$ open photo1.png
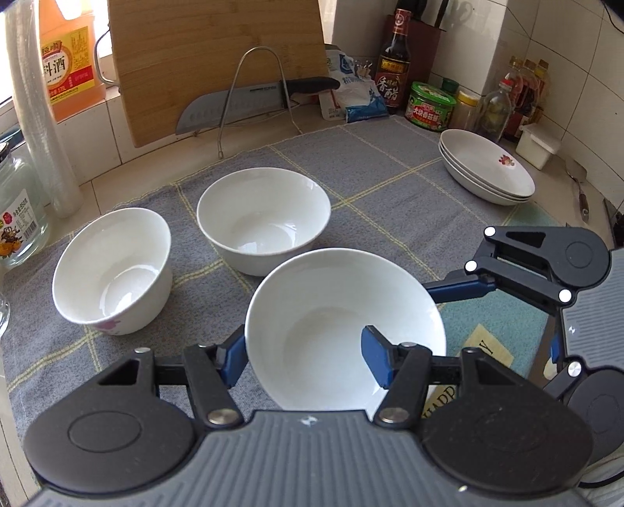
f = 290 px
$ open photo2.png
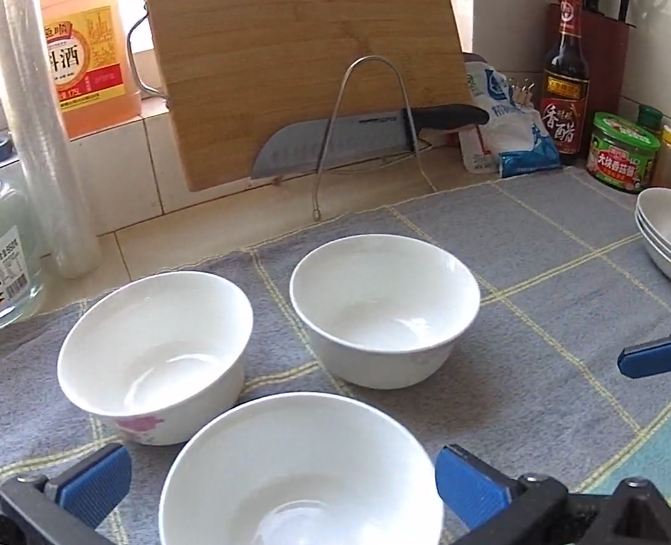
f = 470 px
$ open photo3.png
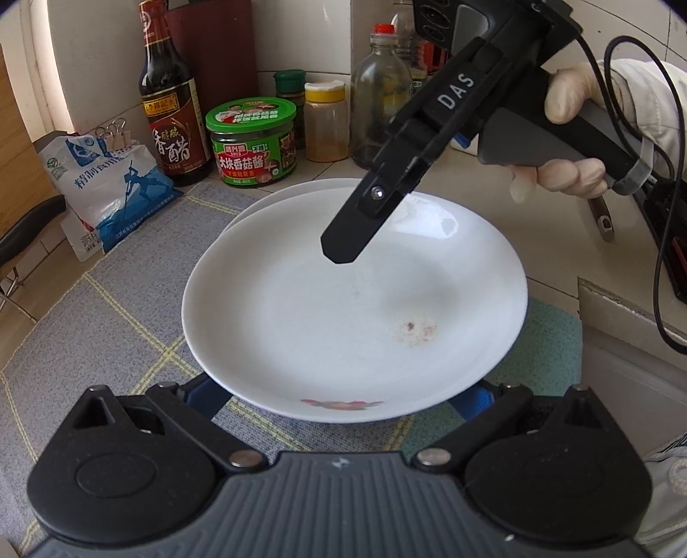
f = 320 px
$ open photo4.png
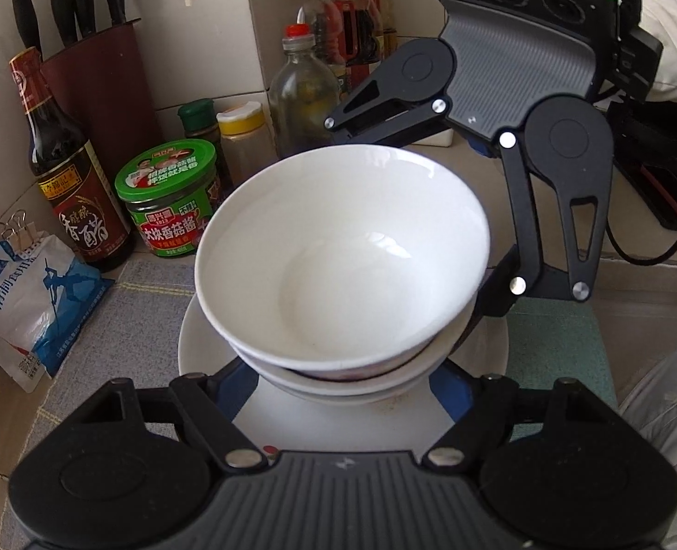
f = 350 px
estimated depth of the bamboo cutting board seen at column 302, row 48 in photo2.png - 403 millimeters.
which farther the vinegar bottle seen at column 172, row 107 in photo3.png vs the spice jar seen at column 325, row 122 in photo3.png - The spice jar.
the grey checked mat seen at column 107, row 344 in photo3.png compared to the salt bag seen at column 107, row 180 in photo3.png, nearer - The grey checked mat.
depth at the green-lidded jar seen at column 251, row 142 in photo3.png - 295 millimeters.
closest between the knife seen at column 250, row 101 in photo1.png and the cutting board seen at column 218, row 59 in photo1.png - The cutting board.
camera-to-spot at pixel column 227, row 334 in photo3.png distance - 139 millimeters.
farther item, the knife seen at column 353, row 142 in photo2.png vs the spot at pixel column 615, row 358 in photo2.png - The knife seen at column 353, row 142 in photo2.png.
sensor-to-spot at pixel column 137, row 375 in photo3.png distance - 182 millimeters.
